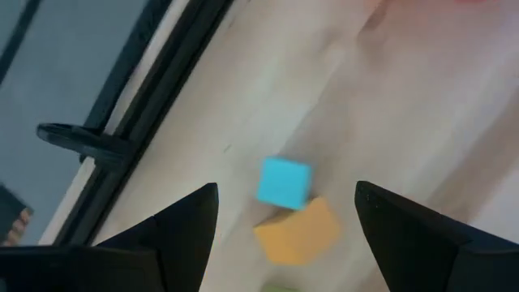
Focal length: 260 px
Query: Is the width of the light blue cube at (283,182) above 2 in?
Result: no
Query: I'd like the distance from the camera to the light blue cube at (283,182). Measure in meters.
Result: 0.171 m
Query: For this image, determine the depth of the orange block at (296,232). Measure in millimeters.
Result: 172 mm
